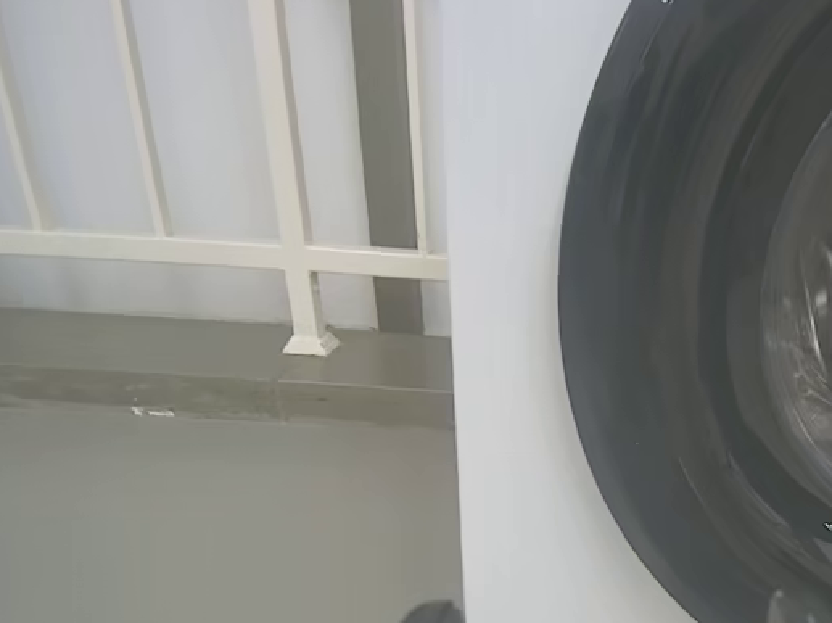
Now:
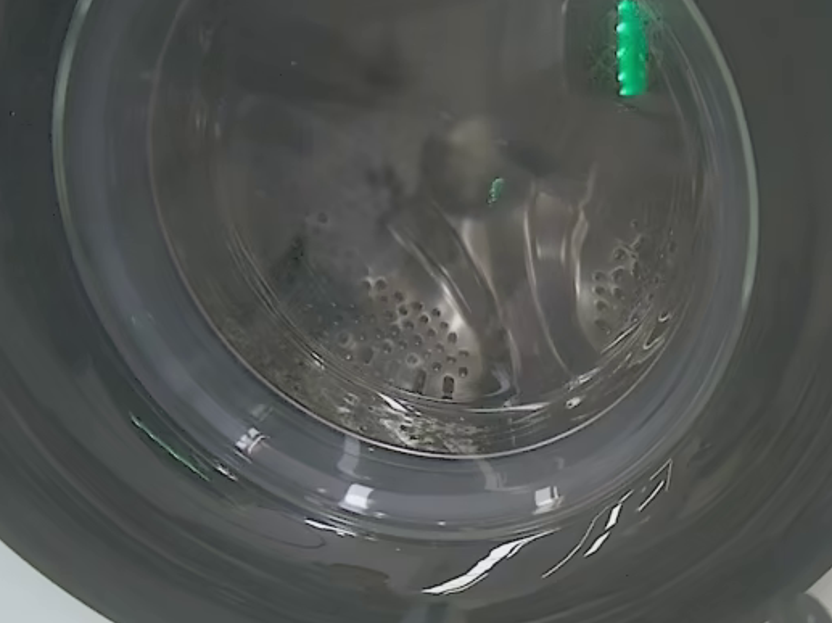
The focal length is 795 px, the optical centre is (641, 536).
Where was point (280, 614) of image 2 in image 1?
[823, 612]
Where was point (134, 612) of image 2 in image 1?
[703, 597]
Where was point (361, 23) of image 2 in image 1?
out of view
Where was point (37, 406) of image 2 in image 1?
[696, 408]
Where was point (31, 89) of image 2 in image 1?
[803, 134]
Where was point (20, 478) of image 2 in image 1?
[662, 470]
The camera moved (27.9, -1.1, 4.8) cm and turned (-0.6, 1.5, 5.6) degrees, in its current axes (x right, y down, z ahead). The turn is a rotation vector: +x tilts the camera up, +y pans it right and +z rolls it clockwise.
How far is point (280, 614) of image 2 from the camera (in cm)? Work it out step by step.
Same point in image 1: (823, 612)
Lens distortion: small
With the camera's turn undone = (823, 612) rotated by (0.6, -1.5, -5.6) degrees = (807, 586)
Disparity in x = 807 − 280 = 527 px
Pixels from centre = 807 − 641 = 166 px
Depth = (focal length × move right − pixels from centre × move ahead) / disparity = (795 × 27.9 − 166 × 4.8) / 527 = (22180.5 − 796.8) / 527 = 21383.7 / 527 = 40.6 cm
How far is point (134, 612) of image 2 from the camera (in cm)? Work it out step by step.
Same point in image 1: (703, 597)
Lens distortion: small
With the camera's turn undone = (703, 597) rotated by (0.6, -1.5, -5.6) degrees = (687, 583)
Disparity in x = 687 − 134 = 553 px
Pixels from centre = 687 − 641 = 46 px
Depth = (focal length × move right − pixels from centre × move ahead) / disparity = (795 × 27.9 − 46 × 4.8) / 553 = (22180.5 − 220.8) / 553 = 21959.7 / 553 = 39.7 cm
